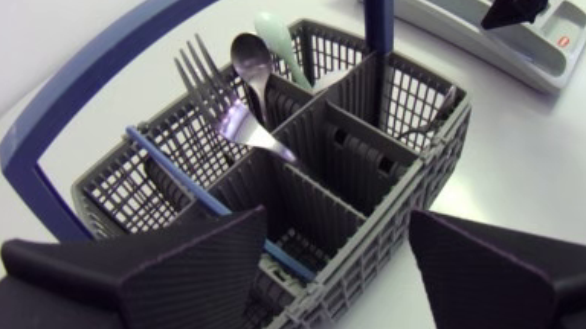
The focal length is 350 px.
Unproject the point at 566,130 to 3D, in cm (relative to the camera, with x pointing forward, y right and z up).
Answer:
(30.0, 30.7, 3.2)

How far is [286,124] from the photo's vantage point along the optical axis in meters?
0.196

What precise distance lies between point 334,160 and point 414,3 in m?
0.288

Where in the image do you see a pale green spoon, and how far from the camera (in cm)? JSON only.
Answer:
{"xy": [280, 38], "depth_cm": 24.6}

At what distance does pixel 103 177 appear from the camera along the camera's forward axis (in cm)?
19.9

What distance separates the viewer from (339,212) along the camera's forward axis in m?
0.180

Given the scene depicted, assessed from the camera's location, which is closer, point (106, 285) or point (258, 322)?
point (106, 285)

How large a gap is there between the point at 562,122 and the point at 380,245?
30.4cm

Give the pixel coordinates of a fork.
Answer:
(194,73)

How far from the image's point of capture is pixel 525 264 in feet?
0.161

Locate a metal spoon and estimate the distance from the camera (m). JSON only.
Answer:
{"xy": [251, 61], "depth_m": 0.230}

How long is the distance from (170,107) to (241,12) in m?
0.357

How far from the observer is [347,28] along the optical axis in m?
0.452

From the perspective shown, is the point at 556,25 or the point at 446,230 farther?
the point at 556,25

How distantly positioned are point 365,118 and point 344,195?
0.199 feet

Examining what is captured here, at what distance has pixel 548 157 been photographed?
0.936ft

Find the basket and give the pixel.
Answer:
[368, 124]

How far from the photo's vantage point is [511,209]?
0.861 feet

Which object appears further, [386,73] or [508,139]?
[508,139]

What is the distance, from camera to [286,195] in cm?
21.9

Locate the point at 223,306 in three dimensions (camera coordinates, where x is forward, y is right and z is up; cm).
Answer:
(8.7, -1.9, -3.8)

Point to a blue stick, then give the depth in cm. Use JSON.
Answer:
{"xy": [189, 183], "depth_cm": 17.2}
